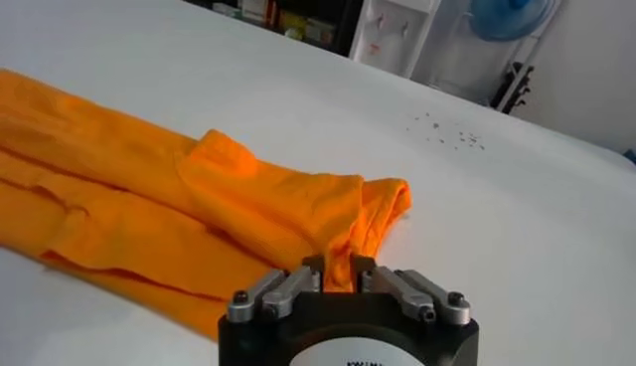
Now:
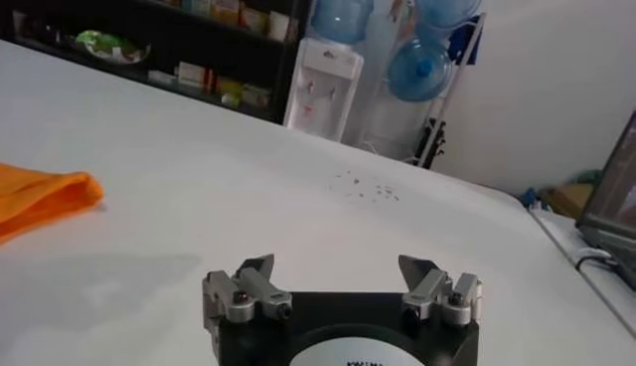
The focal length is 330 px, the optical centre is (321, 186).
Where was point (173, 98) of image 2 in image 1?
[238, 25]
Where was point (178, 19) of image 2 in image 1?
out of view
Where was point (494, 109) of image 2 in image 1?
[599, 53]
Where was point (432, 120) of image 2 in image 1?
[517, 65]
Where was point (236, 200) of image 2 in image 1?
[304, 136]
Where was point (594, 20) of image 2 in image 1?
out of view
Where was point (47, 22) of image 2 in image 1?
out of view
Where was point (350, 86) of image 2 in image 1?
[425, 21]
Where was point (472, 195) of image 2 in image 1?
[572, 151]
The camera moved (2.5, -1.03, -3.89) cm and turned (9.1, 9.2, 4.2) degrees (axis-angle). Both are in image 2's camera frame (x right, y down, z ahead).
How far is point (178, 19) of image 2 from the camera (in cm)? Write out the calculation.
In image 1: out of view, so can't triangulate
Depth by eye ≈ 178.1 cm
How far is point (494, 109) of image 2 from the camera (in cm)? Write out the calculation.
In image 1: (599, 53)
Lens distortion: small
Without the rotation = (599, 53) rotated by (-9.1, -9.2, -4.2) degrees = (501, 106)
Shift in x = 501 - 494 = 7 px, too small to triangulate
Depth by eye ≈ 179.8 cm
